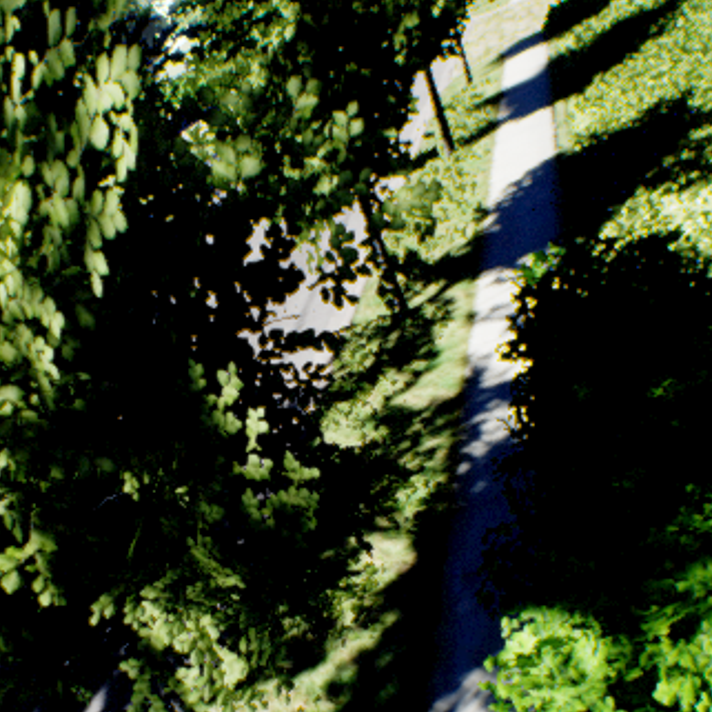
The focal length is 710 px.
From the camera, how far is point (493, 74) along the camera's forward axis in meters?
23.6

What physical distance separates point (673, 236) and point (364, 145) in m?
4.50

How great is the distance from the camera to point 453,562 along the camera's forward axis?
6034mm

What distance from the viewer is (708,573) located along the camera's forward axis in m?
3.18

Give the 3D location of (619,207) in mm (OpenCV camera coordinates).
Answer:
(3601, -1944, 11429)

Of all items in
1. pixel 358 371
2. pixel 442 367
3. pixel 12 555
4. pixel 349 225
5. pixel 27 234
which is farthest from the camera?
pixel 349 225

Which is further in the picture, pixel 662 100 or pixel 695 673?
pixel 662 100

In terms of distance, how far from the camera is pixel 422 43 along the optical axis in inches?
623

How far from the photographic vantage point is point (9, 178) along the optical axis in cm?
171

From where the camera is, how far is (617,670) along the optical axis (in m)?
2.81

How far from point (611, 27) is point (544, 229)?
40.1 feet

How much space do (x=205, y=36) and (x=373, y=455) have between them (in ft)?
17.2

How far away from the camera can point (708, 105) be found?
1306cm

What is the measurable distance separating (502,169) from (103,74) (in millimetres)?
14478

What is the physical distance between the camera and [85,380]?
200cm

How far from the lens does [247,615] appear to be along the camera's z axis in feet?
6.28

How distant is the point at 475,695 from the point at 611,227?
25.2ft

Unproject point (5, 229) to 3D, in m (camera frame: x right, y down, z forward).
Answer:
(-0.90, -0.32, 1.78)

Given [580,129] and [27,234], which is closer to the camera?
[27,234]

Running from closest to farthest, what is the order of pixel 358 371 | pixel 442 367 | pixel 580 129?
pixel 442 367 < pixel 358 371 < pixel 580 129

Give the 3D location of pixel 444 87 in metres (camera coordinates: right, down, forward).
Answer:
(2.49, -8.11, 25.22)

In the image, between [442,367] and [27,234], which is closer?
[27,234]

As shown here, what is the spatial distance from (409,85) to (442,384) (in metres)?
3.53
